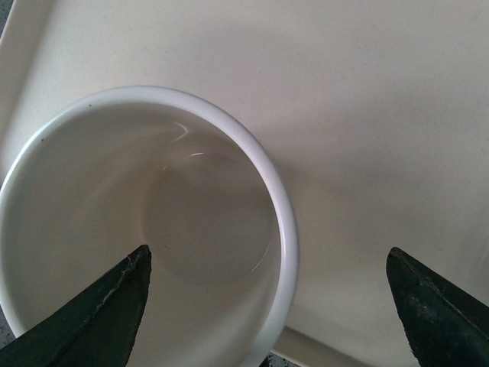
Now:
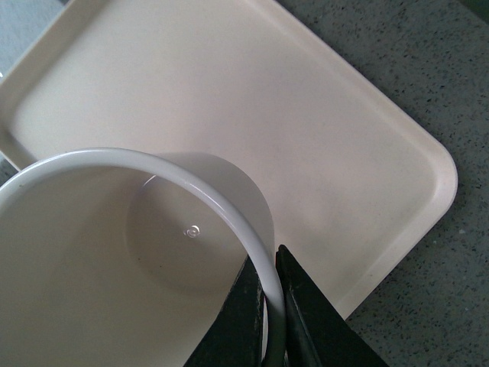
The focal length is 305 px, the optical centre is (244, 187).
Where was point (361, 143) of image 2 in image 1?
[436, 27]
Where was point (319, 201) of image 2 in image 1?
[409, 124]
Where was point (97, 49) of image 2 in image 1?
[64, 53]
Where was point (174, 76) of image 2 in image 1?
[163, 46]
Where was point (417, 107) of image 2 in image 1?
out of view
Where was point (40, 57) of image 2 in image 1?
[4, 88]
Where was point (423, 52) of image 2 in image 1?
out of view
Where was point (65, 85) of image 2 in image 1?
[42, 109]
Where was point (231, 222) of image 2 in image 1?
moved
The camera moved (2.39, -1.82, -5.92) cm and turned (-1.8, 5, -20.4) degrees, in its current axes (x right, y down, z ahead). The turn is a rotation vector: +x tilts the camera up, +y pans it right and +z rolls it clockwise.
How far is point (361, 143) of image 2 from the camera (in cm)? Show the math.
Same point in image 1: (436, 27)
Lens distortion: small
With the camera's turn undone = (436, 27) rotated by (1.8, -5, 20.4) degrees = (446, 94)
Parallax in x = 446 - 361 = 85 px
Pixels from centre = 446 - 244 = 202 px
Depth = (focal length * move right - pixels from centre * move ahead) / parallax = (305 * 2.39 - 202 * (-5.92)) / 85 = (728.95 - (-1195.84)) / 85 = 1924.79 / 85 = 22.6 cm
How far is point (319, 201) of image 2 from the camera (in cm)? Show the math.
Same point in image 1: (409, 124)
Lens distortion: small
With the camera's turn undone = (409, 124) rotated by (1.8, -5, 20.4) degrees = (390, 172)
Parallax in x = 390 - 319 = 71 px
Pixels from centre = 390 - 244 = 146 px
Depth = (focal length * move right - pixels from centre * move ahead) / parallax = (305 * 2.39 - 146 * (-5.92)) / 71 = (728.95 - (-864.32)) / 71 = 1593.27 / 71 = 22.4 cm
